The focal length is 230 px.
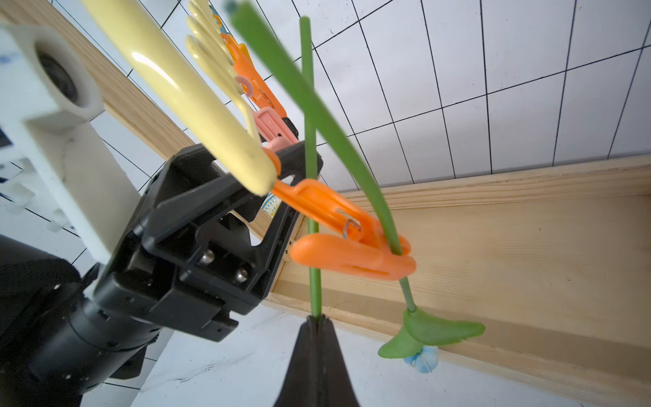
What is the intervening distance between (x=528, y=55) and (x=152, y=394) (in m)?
0.888

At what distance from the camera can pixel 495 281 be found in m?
0.298

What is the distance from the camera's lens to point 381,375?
30.7cm

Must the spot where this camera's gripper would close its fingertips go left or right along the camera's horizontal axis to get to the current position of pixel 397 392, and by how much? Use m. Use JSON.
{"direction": "right", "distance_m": 0.100}

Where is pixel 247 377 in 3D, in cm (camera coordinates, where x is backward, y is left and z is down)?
(-40.9, 12.5, 29.1)

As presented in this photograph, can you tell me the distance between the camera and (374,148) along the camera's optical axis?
0.487 metres

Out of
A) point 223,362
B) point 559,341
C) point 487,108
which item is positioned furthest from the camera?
point 223,362

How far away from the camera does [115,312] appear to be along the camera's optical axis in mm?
118

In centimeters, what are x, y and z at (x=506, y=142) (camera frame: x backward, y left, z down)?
(-37.8, -31.5, -9.5)

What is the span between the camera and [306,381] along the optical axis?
2.50 inches

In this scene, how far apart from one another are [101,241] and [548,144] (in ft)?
1.741

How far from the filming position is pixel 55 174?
100 mm

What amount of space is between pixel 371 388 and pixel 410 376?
5.4cm

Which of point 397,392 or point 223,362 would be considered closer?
point 397,392

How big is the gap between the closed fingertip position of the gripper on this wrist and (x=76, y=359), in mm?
137

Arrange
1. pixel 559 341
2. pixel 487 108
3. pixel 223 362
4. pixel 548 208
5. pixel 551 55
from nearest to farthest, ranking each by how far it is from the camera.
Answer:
pixel 559 341 < pixel 551 55 < pixel 548 208 < pixel 487 108 < pixel 223 362

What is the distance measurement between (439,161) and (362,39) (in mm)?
254

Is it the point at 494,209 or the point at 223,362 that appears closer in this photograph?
the point at 494,209

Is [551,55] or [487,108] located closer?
[551,55]

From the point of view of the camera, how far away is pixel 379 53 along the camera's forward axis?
0.364 metres

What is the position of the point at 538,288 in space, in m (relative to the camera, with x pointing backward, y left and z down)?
(-0.272, -0.265, 0.095)

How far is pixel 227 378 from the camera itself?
43.0cm

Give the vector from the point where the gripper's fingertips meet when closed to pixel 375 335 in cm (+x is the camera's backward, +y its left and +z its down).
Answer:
(-22.1, -8.0, 12.0)

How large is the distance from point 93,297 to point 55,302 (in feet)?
0.110

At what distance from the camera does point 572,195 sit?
0.988 ft

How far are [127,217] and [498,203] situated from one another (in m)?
0.451

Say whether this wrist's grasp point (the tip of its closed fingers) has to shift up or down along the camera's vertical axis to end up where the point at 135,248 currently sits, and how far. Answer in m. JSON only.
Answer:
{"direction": "up", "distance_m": 0.029}
